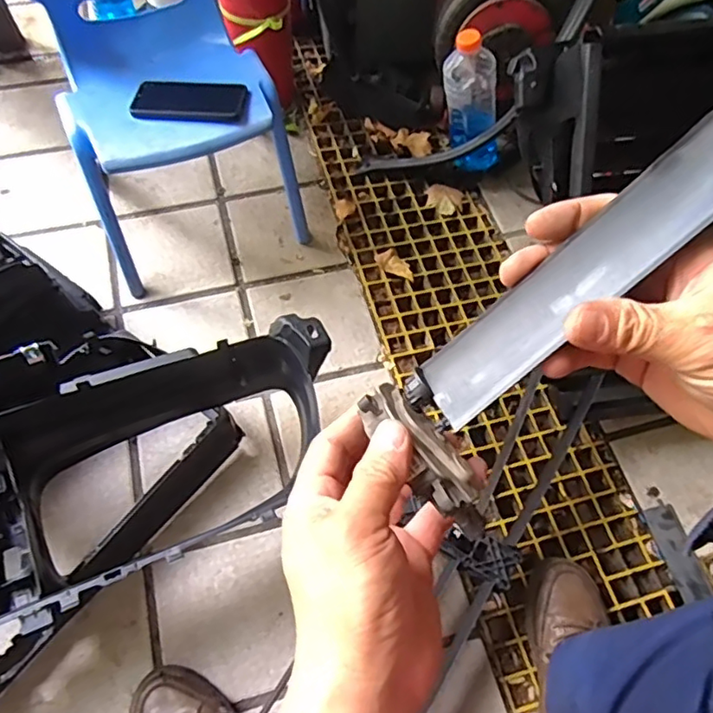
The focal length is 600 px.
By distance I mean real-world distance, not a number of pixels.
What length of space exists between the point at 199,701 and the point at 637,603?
1.994 feet

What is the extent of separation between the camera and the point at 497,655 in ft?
2.650

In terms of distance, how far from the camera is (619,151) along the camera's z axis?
1.019 meters

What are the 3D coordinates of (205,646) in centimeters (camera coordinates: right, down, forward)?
(-20.3, 39.1, 80.4)

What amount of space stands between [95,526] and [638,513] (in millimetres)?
809

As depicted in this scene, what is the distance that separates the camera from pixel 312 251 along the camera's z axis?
1.127 meters

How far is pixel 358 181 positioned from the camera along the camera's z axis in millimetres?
1218

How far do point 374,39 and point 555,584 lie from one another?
109.8cm

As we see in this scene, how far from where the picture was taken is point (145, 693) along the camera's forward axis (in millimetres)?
728

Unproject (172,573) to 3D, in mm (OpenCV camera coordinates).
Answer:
(-258, 304, 839)

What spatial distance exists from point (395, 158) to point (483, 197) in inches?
7.80

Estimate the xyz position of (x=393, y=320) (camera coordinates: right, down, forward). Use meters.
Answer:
(0.065, -0.064, 1.063)

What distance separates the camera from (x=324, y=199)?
1.188 metres

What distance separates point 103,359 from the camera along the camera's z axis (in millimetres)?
930

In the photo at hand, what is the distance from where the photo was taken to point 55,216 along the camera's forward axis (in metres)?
1.130

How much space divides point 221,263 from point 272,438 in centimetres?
36.1

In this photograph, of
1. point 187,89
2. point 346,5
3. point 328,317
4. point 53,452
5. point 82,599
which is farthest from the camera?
point 346,5

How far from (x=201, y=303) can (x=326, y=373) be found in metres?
0.264

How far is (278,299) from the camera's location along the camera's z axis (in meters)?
1.065

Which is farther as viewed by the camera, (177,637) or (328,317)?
(328,317)

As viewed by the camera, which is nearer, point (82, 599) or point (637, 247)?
point (637, 247)

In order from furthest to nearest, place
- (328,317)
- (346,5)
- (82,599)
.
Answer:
(346,5)
(328,317)
(82,599)

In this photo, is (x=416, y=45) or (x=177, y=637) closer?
(x=177, y=637)
